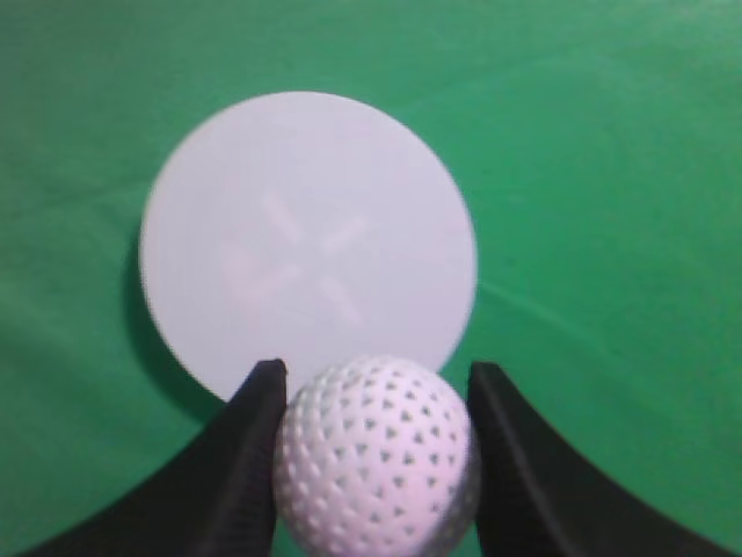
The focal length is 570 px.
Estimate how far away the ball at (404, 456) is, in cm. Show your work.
Real size ≈ 3.4 cm
Edge pixels: (278, 456), (478, 456)
Apparent size = 478 − 278 = 200 px
Distance = focal length × real size / apparent size = 570 × 3.4 / 200 = 9.7 cm
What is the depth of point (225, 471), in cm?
7.8
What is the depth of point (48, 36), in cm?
23.0
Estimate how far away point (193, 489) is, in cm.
7.3
